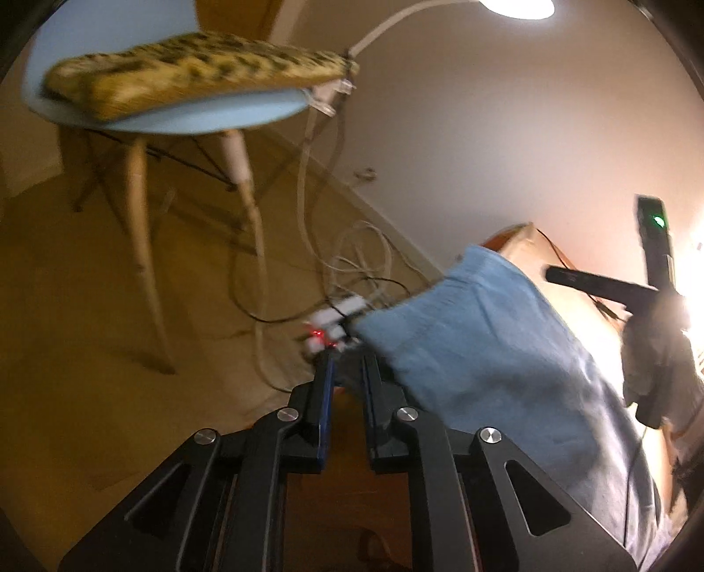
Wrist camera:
Of the point at (203, 199) and the point at (158, 244), the one in front from the camera's view is the point at (158, 244).
Of the point at (206, 97) and the point at (229, 196), the one in front from the camera's view is the point at (206, 97).
Of the point at (309, 177) and the point at (142, 226), the one in front from the camera's view is the point at (142, 226).
The z-distance from the camera to the point at (379, 111) is 27.6 in.
